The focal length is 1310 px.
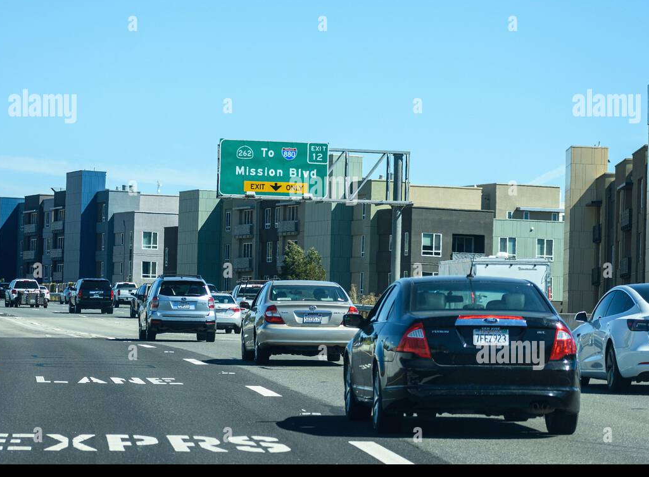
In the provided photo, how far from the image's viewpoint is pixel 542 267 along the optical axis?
47.7 metres

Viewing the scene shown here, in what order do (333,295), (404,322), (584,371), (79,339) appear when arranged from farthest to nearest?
(79,339) > (333,295) > (584,371) > (404,322)

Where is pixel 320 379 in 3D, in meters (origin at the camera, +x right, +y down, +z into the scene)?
(-0.06, 2.10, 19.50)

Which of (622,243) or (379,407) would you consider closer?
(379,407)

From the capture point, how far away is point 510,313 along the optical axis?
1162cm

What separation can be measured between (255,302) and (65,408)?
11.1 metres

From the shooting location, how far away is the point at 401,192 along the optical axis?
167 ft

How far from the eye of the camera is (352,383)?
13.4 metres

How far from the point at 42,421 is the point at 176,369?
336 inches

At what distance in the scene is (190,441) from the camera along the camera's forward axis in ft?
36.8

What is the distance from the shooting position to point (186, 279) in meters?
32.4

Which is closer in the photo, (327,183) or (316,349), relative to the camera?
(316,349)

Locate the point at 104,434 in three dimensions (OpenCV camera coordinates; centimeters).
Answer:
(-194, 173, 1159)

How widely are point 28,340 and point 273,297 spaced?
11019mm

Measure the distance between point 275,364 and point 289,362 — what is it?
2.74ft

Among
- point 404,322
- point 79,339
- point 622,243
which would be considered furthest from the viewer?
point 622,243

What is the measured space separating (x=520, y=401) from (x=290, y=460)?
238 cm

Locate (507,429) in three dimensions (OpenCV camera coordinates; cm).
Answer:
(176, 184, 1263)

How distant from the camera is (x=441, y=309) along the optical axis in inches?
470

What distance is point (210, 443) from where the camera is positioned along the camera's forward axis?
11168mm

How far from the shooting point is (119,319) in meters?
61.0

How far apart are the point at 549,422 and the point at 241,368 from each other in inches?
408
